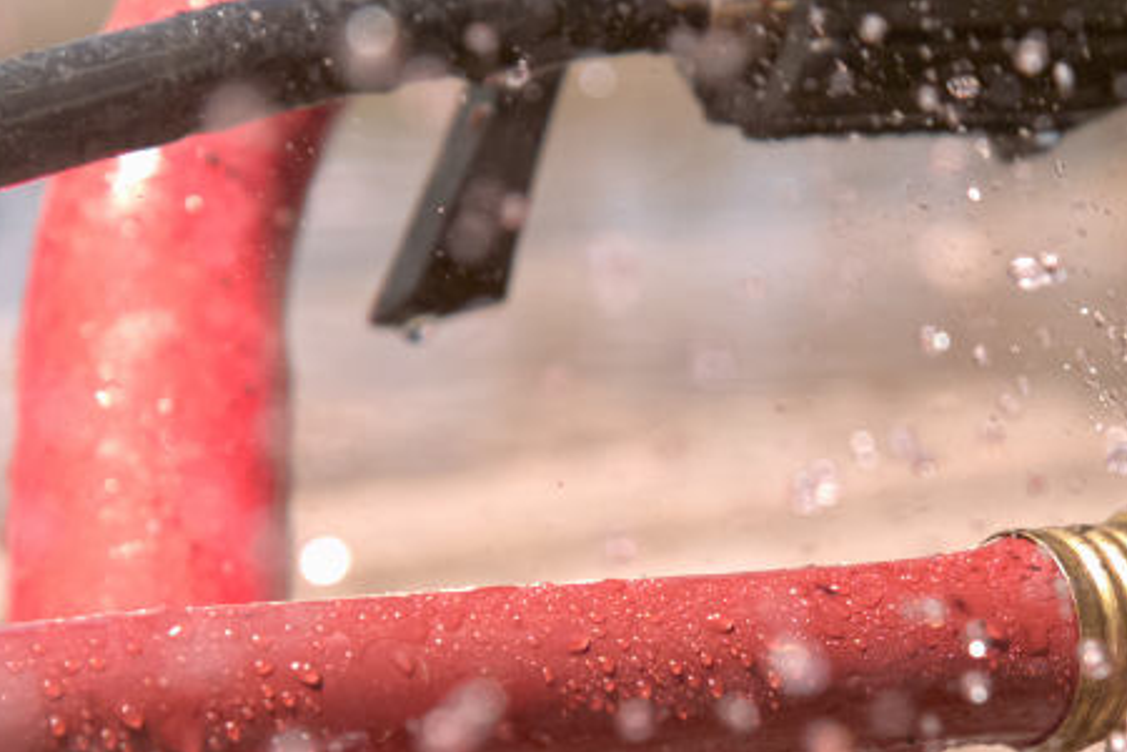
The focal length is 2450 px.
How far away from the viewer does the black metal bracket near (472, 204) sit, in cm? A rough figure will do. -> Approx. 29cm.
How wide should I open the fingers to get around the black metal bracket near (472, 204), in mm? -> Approx. 13mm.
